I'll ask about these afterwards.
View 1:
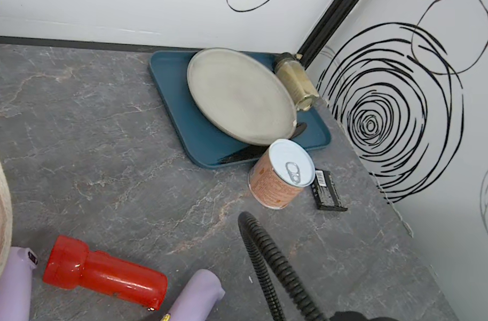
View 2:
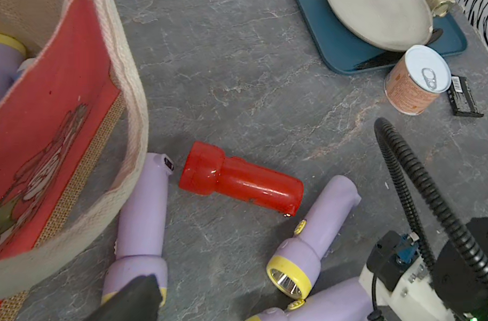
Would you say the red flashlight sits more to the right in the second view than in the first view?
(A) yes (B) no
A
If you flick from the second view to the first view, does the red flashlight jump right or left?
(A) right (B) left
B
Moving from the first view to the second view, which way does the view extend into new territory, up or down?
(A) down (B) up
A
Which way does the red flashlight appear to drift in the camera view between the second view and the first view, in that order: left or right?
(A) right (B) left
B
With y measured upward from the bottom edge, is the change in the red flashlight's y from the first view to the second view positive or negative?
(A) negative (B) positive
B
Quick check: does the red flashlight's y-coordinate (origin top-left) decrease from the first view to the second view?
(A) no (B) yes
B
